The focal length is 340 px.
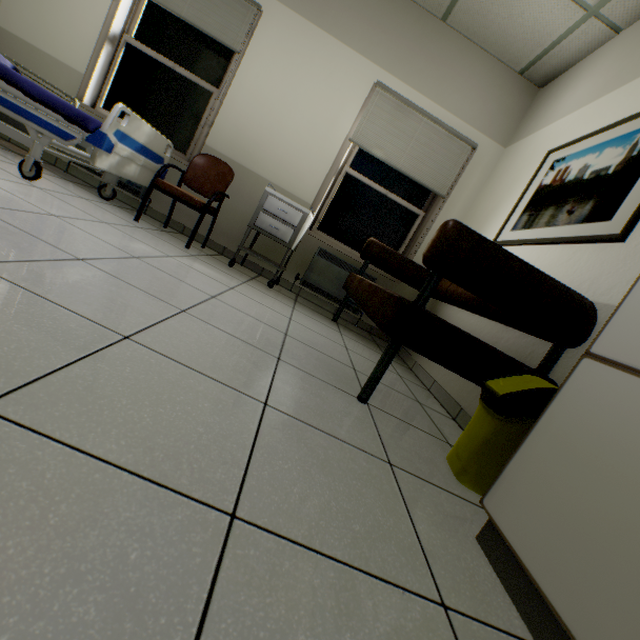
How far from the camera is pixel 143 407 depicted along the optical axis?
826mm

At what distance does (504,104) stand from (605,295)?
313cm

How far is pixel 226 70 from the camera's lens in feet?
12.3

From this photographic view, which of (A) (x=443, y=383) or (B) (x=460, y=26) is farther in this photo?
(B) (x=460, y=26)

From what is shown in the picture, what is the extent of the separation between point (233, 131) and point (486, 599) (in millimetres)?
4230

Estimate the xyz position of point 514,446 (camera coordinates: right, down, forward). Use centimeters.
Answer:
(75, 49, 129)

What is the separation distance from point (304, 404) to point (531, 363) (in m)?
1.41

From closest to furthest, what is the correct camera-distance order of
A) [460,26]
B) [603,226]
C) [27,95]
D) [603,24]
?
[603,226] → [27,95] → [603,24] → [460,26]

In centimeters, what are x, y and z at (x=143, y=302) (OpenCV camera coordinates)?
(-75, -7, 144)

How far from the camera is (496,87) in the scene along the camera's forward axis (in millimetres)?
3709

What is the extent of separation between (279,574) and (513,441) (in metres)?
1.07

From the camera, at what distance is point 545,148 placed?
2.96 metres

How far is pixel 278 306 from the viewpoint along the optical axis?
282 cm

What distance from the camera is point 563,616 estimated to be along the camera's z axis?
69cm

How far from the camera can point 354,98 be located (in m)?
3.69

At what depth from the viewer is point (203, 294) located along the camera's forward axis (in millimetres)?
2026

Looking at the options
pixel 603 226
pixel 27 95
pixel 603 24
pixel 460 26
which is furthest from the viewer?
pixel 460 26

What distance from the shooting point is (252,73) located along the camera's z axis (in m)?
3.61

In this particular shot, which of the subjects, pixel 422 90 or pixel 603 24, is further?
pixel 422 90

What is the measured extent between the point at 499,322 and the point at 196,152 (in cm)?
351

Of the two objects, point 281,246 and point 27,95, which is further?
point 281,246

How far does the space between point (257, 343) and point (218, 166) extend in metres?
2.64

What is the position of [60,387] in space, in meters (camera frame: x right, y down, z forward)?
(-0.57, 0.15, 0.75)
